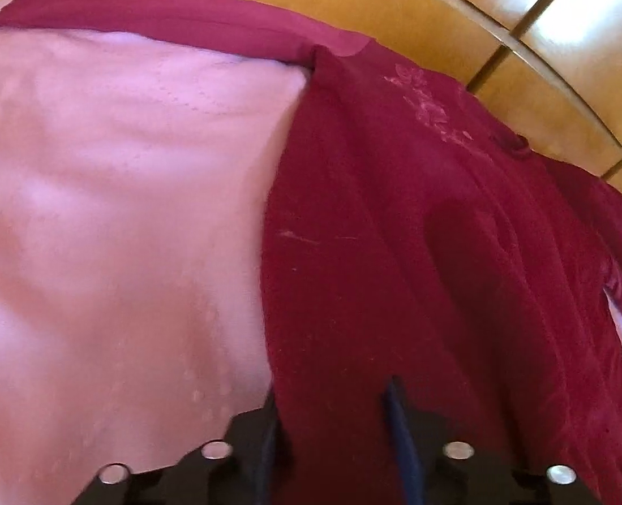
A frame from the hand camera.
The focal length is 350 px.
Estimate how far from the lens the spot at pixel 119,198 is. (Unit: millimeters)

The distance from the camera to the spot at pixel 119,198 is 124 mm.

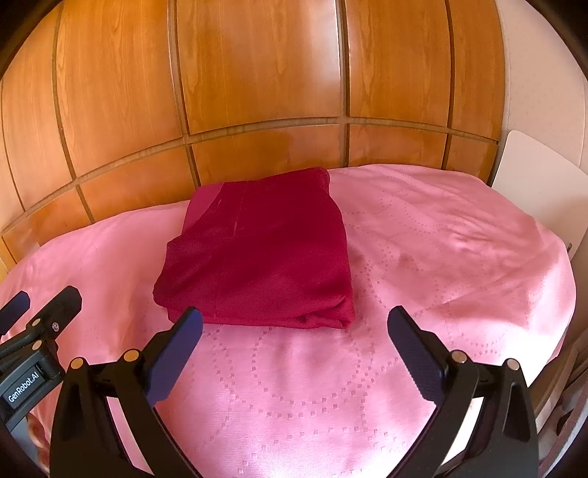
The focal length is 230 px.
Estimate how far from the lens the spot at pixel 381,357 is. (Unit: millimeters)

The distance from the camera to the spot at pixel 381,357 is 186 mm.

